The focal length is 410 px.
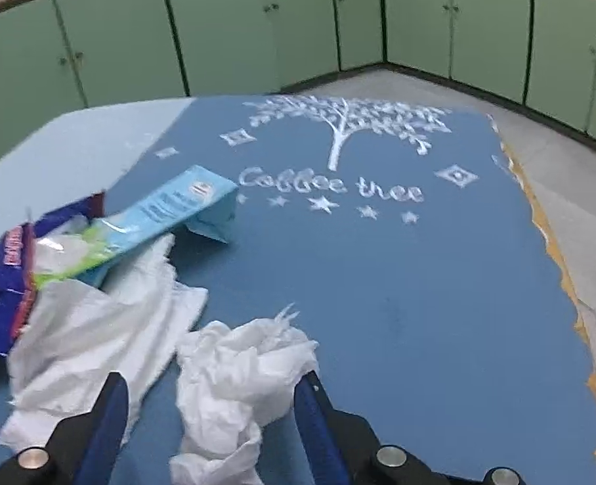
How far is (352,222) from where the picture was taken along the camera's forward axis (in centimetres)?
24.8

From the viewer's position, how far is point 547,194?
1.250 metres

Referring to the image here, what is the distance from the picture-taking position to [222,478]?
0.097 metres

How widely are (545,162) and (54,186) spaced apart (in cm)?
171.0

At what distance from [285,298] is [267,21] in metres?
1.838

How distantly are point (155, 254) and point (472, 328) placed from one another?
0.159 m

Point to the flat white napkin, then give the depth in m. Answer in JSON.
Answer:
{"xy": [106, 335], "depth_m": 0.147}

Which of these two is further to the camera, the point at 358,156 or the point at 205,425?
the point at 358,156

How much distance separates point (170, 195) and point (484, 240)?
0.192 metres

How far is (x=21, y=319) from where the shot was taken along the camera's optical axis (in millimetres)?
147

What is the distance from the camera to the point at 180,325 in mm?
176

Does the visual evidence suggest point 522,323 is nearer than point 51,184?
Yes

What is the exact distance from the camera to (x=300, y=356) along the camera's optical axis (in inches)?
4.71

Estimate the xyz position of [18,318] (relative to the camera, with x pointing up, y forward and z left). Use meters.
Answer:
(-0.033, 0.148, 0.126)

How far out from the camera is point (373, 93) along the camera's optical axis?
1.995 m

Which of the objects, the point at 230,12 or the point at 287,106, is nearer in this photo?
the point at 287,106

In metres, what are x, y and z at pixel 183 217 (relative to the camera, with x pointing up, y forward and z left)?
(0.013, 0.201, 0.058)

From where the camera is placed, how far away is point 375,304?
0.195m

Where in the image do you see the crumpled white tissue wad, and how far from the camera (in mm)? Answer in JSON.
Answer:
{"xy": [234, 407], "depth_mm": 108}
